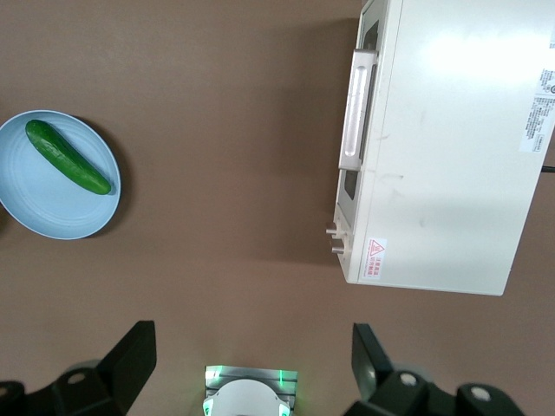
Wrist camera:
Query: how much do we shift the wrist sideways to center the fingers on the handle @ (355,107)
[A] 4 inches left
[B] 4 inches right
Result: [B] 4 inches right
Query: How far should I advance the hand so its fingertips are level with the handle @ (355,107)?
[A] 6 inches
[B] 10 inches
Result: [B] 10 inches
